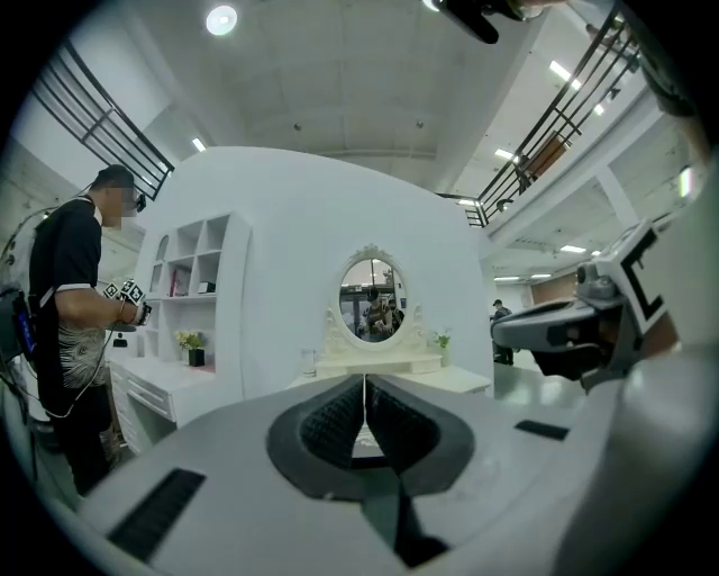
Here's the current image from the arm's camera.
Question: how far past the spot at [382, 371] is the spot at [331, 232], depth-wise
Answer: 0.29 m

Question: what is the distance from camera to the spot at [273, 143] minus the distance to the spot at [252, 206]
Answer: 2.25 m

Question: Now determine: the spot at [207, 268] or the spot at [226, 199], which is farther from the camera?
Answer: the spot at [226, 199]

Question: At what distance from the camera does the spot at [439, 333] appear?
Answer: 0.96 m

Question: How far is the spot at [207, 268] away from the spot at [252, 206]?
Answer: 0.69 m

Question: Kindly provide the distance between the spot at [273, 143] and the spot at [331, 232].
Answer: 4.87 m

